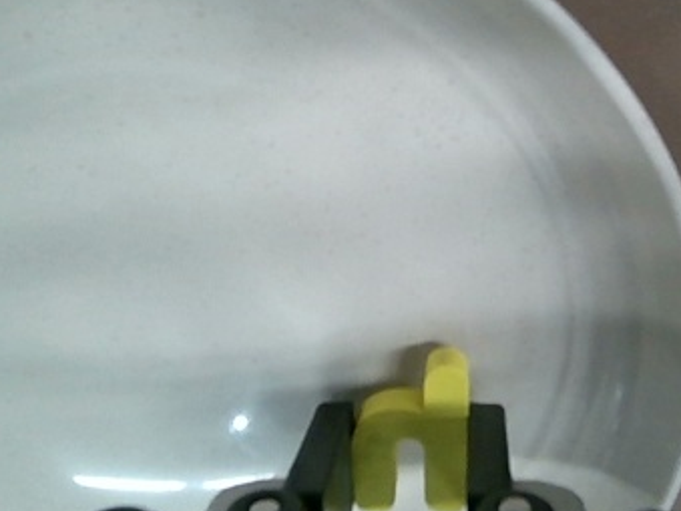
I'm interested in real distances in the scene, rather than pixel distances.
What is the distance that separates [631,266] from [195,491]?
10.5 cm

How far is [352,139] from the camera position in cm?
13.7

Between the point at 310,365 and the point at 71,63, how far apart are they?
72 mm

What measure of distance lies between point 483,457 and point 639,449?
0.035 m

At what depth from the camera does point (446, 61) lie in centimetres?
12.6

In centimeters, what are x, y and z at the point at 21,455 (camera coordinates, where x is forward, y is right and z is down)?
(17.5, -6.4, 4.0)

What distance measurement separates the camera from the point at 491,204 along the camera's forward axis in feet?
0.461

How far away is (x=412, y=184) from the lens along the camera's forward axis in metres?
0.140

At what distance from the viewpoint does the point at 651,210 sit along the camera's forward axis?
0.399 ft

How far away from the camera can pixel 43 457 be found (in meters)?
0.175

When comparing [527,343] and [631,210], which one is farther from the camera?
[527,343]

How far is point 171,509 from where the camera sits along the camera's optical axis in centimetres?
18.2

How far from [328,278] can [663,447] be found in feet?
0.233

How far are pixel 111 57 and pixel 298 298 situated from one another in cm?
5.5

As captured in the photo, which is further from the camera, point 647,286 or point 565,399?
point 565,399

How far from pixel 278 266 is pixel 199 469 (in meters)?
0.053

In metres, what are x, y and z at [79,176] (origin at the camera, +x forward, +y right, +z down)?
(0.143, -0.045, -0.014)

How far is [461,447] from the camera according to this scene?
0.151 metres

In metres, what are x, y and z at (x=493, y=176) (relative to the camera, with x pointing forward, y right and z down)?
(0.137, 0.027, -0.014)

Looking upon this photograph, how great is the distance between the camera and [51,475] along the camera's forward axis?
6.99 inches
